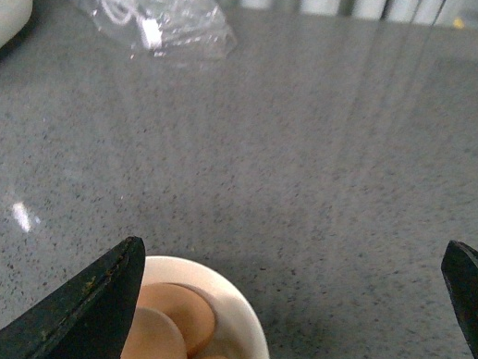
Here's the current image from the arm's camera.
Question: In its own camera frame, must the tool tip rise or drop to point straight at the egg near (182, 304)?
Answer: Go down.

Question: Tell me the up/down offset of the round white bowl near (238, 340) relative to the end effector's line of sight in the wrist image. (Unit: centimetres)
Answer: Just 9.1 centimetres down.

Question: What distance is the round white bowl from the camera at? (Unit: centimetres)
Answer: About 17.7 centimetres from the camera.

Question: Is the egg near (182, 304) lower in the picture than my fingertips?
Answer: Yes.

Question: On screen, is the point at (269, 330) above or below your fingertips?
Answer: In the camera image, the point at (269, 330) is below the fingertips.

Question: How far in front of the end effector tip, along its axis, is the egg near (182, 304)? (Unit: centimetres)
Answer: Around 4.5 centimetres to go.

